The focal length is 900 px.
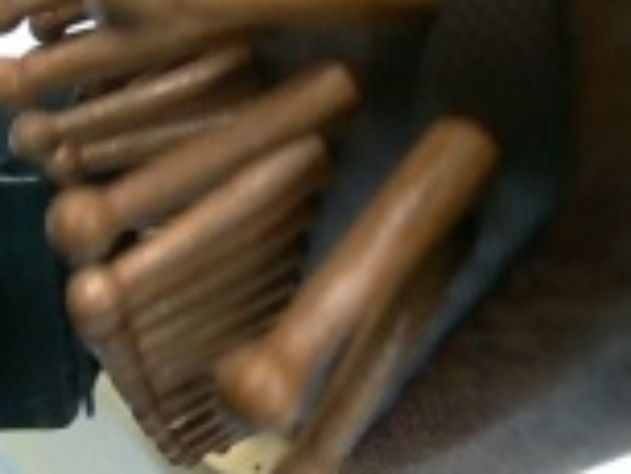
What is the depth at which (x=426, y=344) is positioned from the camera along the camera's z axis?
72 mm

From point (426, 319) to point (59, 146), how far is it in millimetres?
37

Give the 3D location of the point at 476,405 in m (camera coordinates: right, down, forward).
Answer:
(0.012, 0.013, 0.071)

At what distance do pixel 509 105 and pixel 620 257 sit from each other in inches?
0.45

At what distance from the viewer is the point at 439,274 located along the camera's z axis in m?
0.067

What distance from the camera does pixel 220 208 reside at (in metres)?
0.074

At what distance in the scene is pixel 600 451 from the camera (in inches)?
2.70

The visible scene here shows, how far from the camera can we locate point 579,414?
6.5cm

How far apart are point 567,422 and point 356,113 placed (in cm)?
2.7

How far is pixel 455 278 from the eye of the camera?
0.067 meters

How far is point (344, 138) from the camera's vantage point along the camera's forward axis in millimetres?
73

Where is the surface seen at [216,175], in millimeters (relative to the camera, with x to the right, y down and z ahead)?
(-8, -5, 73)

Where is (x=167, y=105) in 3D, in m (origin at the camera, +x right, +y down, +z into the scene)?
(-0.014, -0.012, 0.080)

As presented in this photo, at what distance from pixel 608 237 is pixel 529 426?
0.020 m

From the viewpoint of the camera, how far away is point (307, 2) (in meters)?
0.060

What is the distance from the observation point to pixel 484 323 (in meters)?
0.066
